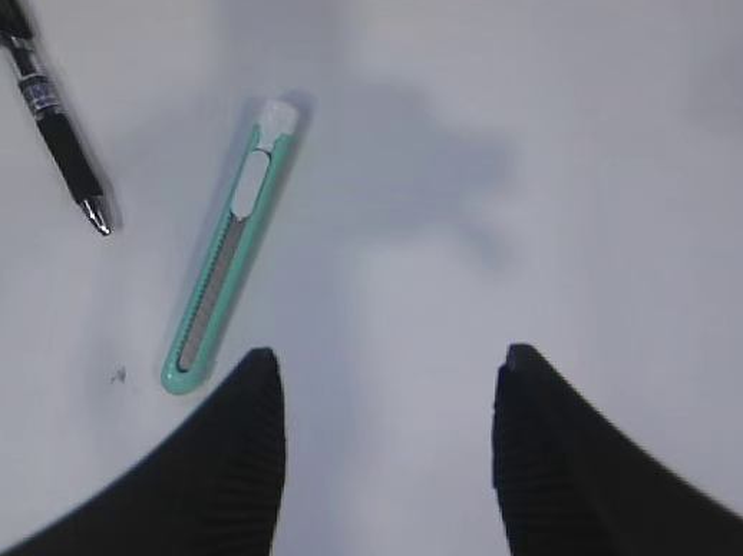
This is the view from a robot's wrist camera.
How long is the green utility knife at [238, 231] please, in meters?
~0.128 m.
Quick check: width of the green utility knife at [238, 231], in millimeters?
~17 mm.
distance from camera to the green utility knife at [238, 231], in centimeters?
~28.9 cm.
